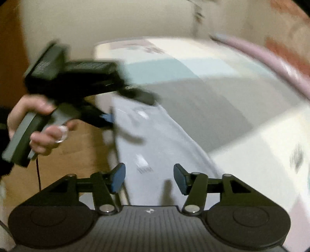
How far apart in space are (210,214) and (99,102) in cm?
31.4

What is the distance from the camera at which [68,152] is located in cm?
76.0

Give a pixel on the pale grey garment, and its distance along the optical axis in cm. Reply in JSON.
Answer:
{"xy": [155, 147], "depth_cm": 23.6}

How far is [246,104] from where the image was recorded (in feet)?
1.120

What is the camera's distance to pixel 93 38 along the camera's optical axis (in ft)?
3.566

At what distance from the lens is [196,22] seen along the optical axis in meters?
1.282

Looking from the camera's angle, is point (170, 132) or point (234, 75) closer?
point (170, 132)

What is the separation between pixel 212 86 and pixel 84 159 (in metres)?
0.723

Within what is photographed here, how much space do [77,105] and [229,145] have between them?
0.271m

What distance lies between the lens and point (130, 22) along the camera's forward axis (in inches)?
43.42

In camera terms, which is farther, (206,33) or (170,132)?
(206,33)

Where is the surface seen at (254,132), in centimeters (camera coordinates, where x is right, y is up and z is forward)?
(23.6, 0.1, 26.8)

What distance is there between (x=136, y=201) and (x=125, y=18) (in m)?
1.514

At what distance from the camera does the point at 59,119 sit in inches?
6.69

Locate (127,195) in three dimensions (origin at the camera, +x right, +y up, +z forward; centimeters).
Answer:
(-3.3, -8.5, 18.2)

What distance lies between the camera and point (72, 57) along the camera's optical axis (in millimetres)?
1128

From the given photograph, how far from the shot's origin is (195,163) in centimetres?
21.7

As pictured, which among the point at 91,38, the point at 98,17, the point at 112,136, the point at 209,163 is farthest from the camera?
the point at 91,38
